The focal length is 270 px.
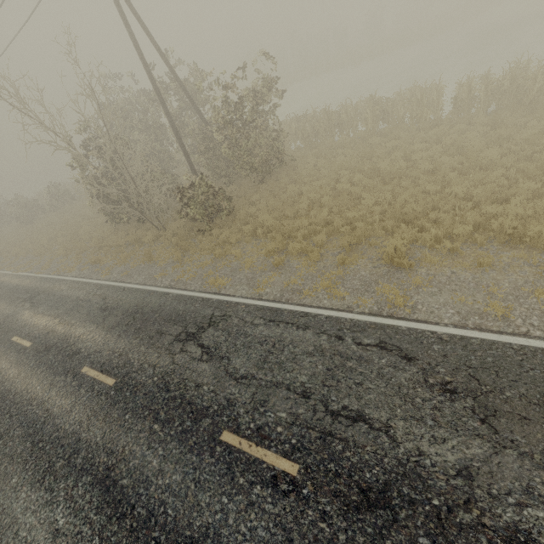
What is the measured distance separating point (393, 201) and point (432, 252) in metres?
3.36

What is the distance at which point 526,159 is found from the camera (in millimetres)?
10023

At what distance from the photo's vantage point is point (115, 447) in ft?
20.8

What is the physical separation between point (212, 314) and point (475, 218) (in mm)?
8584

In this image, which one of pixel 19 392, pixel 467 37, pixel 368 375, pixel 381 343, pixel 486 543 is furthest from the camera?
pixel 467 37

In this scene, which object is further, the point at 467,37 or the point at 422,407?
the point at 467,37

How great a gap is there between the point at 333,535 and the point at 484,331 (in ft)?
15.6

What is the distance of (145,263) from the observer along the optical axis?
44.0ft

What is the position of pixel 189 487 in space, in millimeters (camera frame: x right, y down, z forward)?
(-1574, 4134, 5219)

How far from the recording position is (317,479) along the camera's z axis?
4656 millimetres

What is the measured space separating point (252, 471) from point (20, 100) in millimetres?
15496

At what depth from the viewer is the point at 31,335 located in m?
11.3

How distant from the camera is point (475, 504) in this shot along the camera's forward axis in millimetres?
3869

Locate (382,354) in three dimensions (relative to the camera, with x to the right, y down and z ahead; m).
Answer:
(2.42, 1.82, 5.97)

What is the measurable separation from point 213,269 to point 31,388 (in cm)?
705

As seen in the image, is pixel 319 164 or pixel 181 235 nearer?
pixel 181 235

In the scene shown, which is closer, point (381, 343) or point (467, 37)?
point (381, 343)

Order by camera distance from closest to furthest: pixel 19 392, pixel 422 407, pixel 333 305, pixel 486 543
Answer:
1. pixel 486 543
2. pixel 422 407
3. pixel 333 305
4. pixel 19 392

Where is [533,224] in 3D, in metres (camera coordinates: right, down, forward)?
(7.14, -1.29, 7.43)

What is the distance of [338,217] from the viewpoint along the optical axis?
11.1 m

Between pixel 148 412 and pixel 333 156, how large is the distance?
577 inches

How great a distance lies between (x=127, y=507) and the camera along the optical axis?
17.5 ft
